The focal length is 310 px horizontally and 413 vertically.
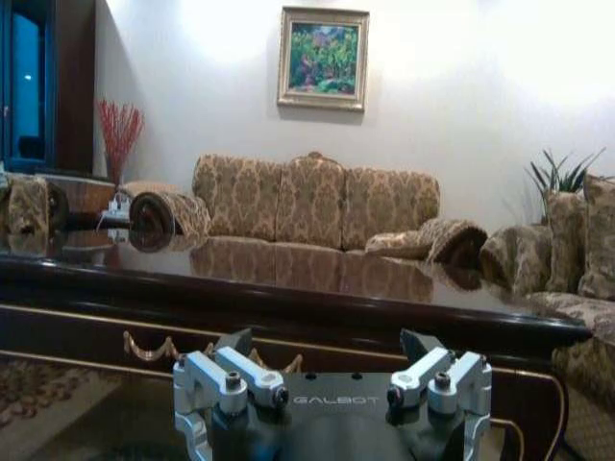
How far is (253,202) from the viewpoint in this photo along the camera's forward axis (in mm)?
2633

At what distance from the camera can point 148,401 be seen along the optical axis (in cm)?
132.1

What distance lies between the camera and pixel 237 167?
268.2 cm

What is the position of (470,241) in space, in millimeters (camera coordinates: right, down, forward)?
(980, 35, 1903)

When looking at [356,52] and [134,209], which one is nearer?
[134,209]

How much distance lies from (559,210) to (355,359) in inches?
54.03

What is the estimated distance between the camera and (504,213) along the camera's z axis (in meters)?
2.83

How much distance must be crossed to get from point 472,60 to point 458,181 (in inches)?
32.19

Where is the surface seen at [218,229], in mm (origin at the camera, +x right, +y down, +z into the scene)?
(-762, -31, 2578)

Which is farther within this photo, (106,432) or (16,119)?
(16,119)

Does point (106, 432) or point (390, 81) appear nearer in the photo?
point (106, 432)

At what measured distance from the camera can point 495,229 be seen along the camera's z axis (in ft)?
9.11

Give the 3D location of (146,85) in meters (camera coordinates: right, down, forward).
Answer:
(-1.586, -1.073, 2.999)

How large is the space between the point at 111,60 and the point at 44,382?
8.292ft

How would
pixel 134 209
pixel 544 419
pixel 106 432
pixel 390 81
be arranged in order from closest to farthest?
pixel 544 419 → pixel 106 432 → pixel 134 209 → pixel 390 81

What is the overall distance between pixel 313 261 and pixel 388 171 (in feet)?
5.39

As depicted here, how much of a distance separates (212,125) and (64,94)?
49.21 inches

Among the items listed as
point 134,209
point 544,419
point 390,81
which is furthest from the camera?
point 390,81

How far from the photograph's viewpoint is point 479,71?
2.81 metres

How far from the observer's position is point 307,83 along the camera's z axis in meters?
2.92

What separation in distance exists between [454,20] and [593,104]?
1352mm

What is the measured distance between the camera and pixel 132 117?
2962 mm

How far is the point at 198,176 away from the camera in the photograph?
8.778ft
